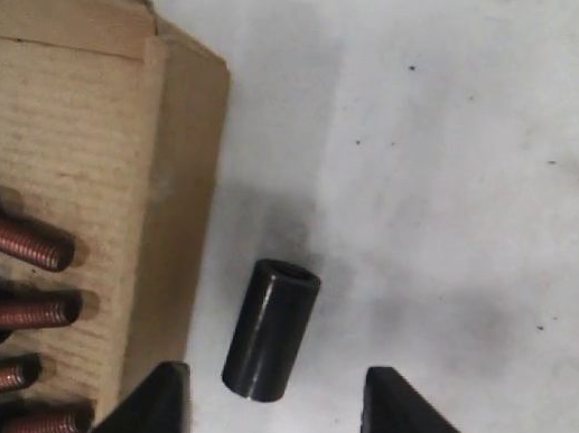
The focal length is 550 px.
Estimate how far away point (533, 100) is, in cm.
12.7
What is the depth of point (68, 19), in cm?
13.3
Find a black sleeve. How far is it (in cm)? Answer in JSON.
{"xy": [271, 329], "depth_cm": 13.9}
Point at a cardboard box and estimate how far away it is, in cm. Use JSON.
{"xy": [55, 144], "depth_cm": 16.6}
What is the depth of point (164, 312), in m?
0.14
